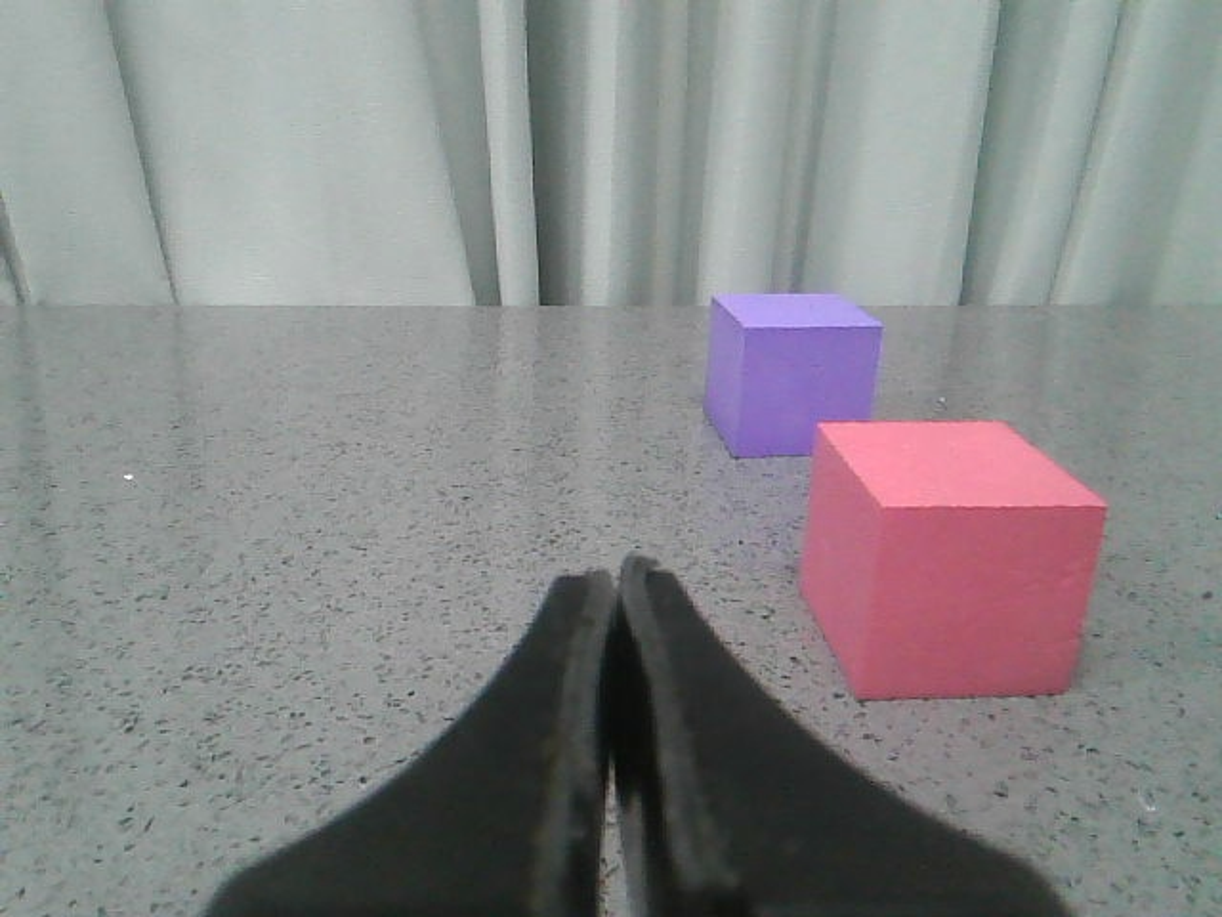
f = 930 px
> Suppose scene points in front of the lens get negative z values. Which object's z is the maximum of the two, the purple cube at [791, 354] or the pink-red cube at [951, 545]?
The pink-red cube
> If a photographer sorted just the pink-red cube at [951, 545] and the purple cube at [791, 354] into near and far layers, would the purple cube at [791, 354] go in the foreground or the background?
The background
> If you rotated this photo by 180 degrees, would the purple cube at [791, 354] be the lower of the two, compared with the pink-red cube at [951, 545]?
Yes
